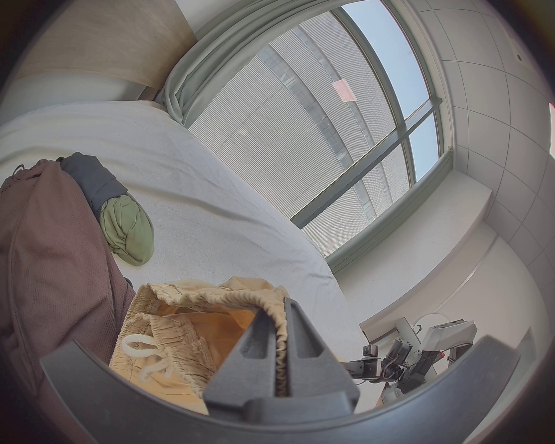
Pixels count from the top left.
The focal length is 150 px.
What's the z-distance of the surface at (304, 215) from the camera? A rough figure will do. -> 152 cm
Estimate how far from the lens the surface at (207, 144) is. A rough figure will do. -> 101 cm
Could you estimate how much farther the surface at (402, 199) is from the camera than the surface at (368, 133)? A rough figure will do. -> 34 cm
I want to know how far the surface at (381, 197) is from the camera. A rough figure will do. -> 160 cm
